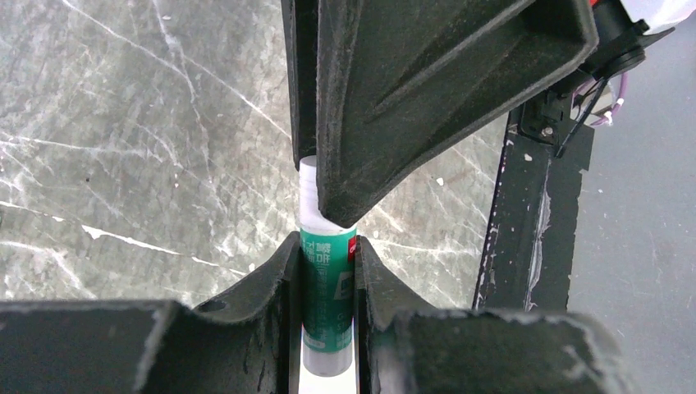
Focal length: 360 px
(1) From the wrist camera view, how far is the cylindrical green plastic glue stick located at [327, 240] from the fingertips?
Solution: 3.6 cm.
